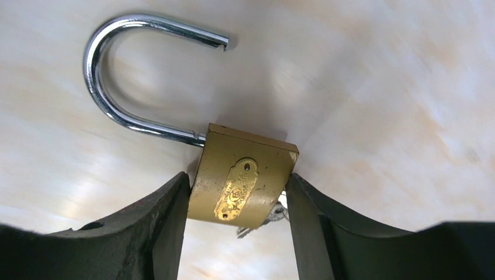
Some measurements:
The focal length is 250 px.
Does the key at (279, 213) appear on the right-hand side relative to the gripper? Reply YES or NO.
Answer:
YES
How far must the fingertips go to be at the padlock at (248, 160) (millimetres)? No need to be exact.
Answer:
21 mm
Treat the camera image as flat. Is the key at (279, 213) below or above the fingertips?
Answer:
below
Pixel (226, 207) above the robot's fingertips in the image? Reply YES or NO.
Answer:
NO
